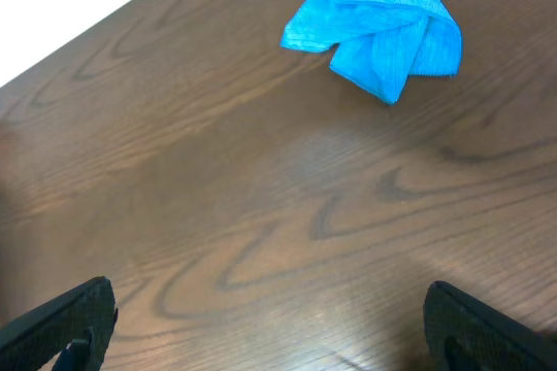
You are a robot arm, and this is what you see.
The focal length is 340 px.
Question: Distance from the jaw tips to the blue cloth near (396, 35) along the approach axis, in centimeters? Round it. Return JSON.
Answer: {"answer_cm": 37}

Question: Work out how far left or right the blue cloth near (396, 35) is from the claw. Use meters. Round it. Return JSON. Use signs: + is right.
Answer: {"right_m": 0.16}

